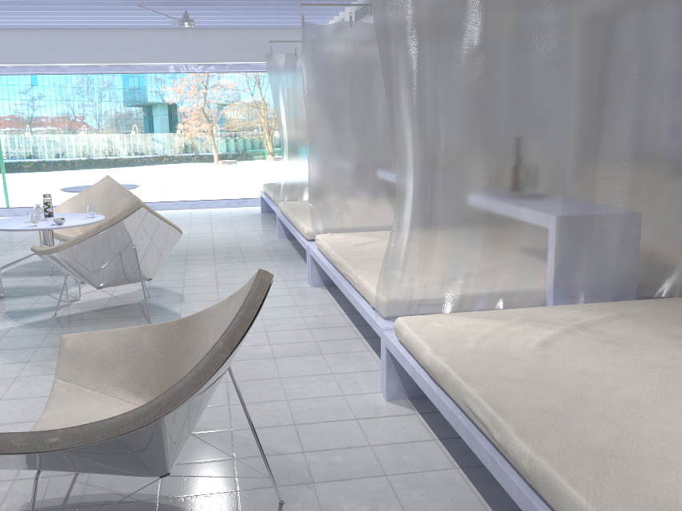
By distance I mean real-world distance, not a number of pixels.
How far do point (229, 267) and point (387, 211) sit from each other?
1514 mm

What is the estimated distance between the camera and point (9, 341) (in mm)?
3948

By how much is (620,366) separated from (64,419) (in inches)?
68.6

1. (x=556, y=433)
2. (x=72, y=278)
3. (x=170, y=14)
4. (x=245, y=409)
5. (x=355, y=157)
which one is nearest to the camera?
(x=556, y=433)

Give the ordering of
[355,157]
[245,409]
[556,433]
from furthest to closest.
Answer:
[355,157]
[245,409]
[556,433]

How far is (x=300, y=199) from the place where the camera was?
7.31 metres

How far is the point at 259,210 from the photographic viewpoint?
9.71 meters

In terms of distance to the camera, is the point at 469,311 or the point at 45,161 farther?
the point at 45,161

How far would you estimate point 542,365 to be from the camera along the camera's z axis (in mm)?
2261

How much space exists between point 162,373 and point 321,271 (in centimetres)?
283

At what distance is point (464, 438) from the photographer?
2.08 m

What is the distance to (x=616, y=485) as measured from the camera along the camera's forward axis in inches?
60.2

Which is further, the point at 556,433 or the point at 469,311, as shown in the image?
the point at 469,311

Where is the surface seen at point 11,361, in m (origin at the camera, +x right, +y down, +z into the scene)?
(-1.70, 0.55, 3.60)

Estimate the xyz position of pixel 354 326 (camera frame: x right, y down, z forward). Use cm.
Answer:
(8, 42, 413)

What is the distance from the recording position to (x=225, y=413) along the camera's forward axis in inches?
115

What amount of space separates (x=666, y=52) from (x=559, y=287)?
1083 millimetres

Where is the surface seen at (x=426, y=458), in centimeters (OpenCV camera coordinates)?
(30, 72, 251)

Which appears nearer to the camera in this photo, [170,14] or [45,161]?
[170,14]

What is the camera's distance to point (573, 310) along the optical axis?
2899 mm

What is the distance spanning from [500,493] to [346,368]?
4.21 ft

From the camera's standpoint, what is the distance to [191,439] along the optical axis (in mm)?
2675

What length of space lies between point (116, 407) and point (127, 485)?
0.29 metres
